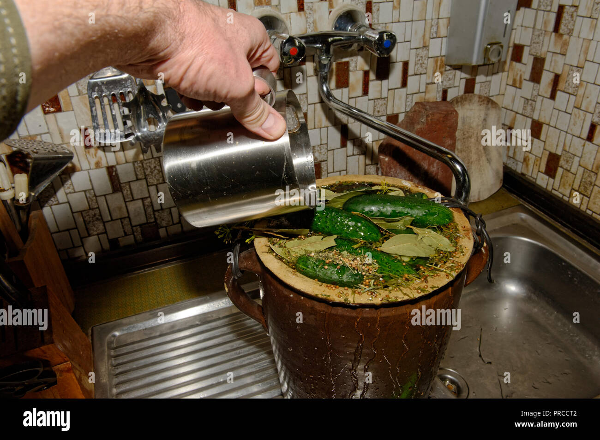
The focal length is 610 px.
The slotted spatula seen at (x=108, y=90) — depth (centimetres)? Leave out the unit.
87.1
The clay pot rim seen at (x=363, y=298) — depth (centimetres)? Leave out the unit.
62.4
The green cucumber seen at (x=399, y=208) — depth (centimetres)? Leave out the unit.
73.6
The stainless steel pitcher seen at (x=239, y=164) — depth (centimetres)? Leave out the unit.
61.5
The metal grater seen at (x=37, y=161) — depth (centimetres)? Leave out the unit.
83.0
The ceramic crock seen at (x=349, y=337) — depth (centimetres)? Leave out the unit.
64.0
